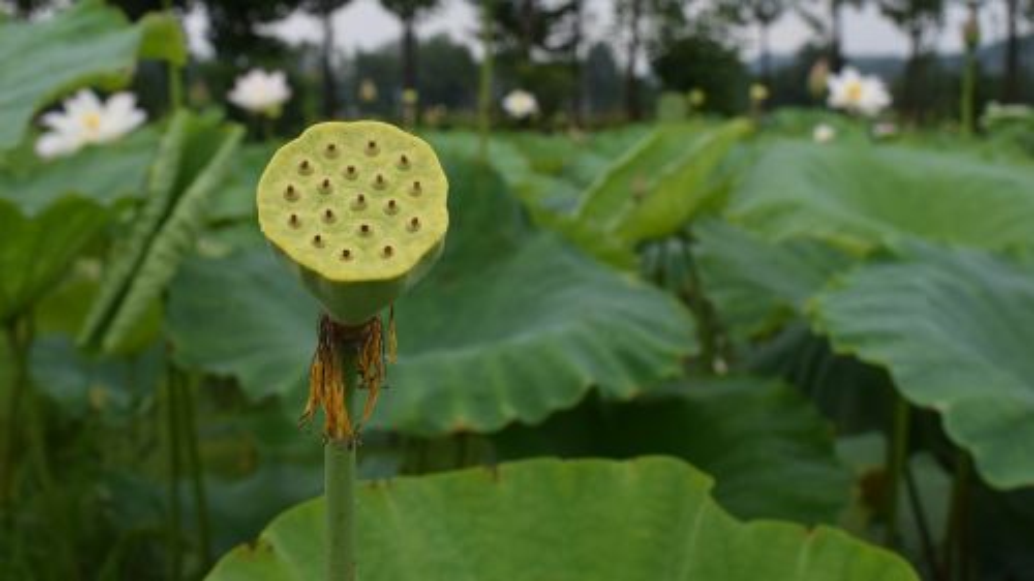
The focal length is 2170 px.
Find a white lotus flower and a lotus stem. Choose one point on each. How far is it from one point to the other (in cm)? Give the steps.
White lotus flower: at (87, 123), depth ≈ 321.7 cm
Lotus stem: at (195, 470), depth ≈ 224.4 cm
Difference across the image ≈ 53.0 cm
Depth difference = 321.7 − 224.4 = 97.3 cm
Total distance = √(difference across the image² + depth difference²) = √(53.0² + 97.3²) = 110.8 cm
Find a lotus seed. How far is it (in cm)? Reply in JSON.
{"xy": [360, 213], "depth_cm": 118.2}
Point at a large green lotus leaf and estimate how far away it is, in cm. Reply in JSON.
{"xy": [451, 325], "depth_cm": 222.6}
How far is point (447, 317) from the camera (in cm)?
224.2
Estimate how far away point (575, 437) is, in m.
2.19
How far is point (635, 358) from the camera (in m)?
2.06
